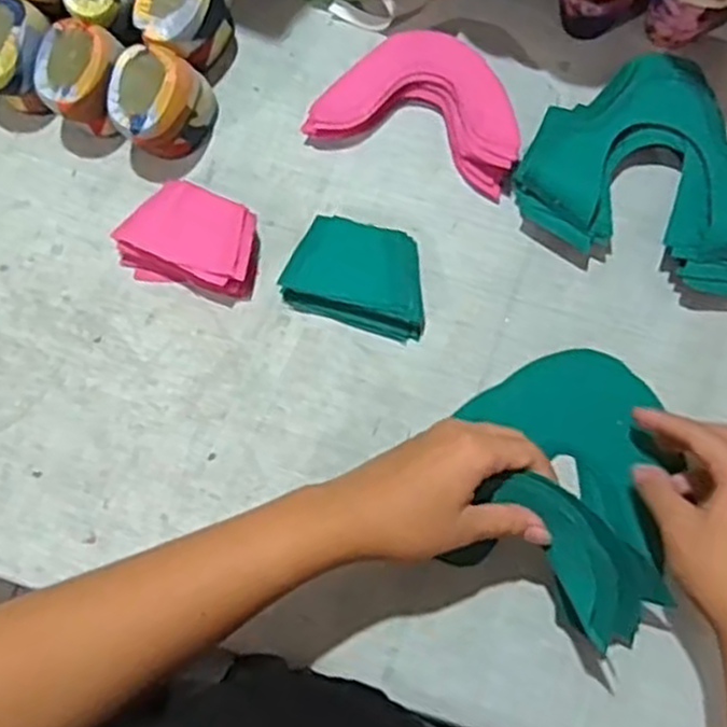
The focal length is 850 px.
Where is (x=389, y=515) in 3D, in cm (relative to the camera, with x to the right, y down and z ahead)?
(1.3, 7.3, 42.3)

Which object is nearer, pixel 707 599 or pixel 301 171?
pixel 707 599

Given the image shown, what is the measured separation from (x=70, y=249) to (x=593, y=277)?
0.350 meters

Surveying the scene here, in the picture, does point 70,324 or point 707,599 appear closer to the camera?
point 707,599

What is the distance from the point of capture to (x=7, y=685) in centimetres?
34.2

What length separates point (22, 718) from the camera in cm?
34.1

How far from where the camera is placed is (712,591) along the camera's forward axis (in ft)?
1.442

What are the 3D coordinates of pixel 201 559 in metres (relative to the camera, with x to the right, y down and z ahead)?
(-0.073, 0.088, 0.396)

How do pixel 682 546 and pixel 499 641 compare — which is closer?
pixel 682 546

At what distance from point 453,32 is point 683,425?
31.6 cm

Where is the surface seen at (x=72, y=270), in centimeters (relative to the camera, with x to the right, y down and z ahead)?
(-19.4, -6.2, 56.3)

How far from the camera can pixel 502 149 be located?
55.3 cm

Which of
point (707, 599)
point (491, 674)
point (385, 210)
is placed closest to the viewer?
point (707, 599)

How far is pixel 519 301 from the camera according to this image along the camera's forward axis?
1.835 feet

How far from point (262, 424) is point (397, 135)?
8.59 inches

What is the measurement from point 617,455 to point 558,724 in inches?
6.18

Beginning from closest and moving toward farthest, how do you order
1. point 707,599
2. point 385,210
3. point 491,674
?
point 707,599 < point 491,674 < point 385,210

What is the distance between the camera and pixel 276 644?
1.703ft

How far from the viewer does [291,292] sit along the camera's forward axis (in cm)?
55.1

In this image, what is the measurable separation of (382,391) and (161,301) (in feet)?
0.518

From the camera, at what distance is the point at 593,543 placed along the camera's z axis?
459mm

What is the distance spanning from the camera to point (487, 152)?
0.554 meters

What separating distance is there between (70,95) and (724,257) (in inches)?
16.81
